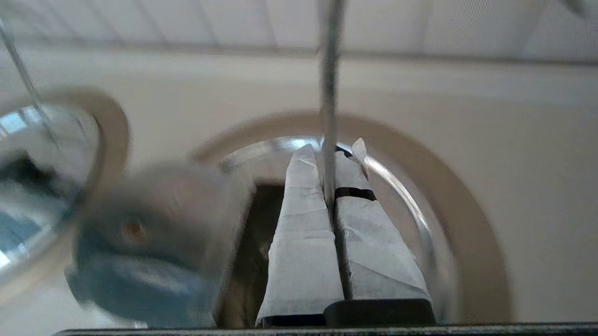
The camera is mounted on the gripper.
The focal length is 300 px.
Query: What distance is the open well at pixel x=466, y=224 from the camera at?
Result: 23.5 cm
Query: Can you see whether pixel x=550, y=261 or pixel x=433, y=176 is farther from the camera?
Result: pixel x=433, y=176
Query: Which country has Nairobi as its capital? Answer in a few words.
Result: Kenya
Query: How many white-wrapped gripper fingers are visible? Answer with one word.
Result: Two
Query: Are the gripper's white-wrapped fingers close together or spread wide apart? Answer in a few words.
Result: Close together
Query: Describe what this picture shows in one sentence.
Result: A gripper with two white-wrapped fingers points toward a round, metal-rimmed area on a pale surface, with a thin upright rod in front and a blurry bluish-grey object to the left.
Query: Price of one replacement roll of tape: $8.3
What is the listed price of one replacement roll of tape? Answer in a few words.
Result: $8.3
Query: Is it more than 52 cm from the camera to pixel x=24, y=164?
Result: no
